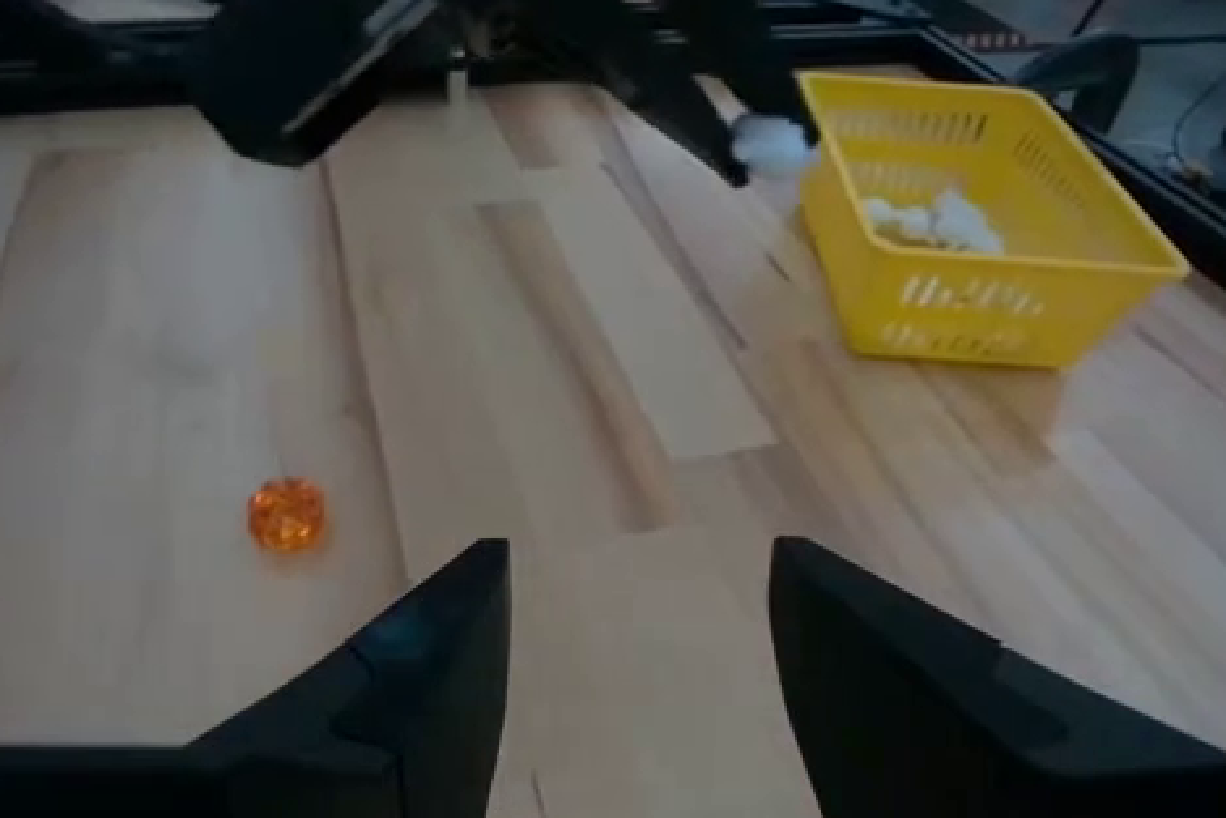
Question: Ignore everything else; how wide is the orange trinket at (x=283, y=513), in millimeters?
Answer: 22 millimeters

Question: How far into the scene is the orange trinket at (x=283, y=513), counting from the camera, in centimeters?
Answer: 25.2 centimeters

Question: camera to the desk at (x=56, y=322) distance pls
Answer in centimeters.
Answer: 31.8 centimeters

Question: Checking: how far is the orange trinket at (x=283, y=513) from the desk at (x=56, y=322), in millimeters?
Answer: 142 millimeters

